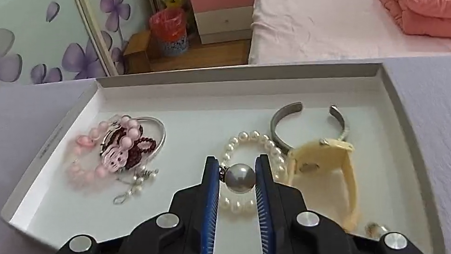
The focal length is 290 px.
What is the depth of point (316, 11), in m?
1.171
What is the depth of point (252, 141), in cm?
24.5
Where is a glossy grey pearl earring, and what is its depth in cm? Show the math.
Location: (241, 178)
Opposite edges: (239, 163), (239, 194)
Size in the image = 194 - 163 = 31 px
Actual size: about 1.3 cm
Distance from the camera = focal length * actual size / size in the image = 290 * 1.3 / 31 = 12.2 cm
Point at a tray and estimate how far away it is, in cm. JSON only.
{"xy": [415, 144], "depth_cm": 17.2}
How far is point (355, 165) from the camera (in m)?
0.205
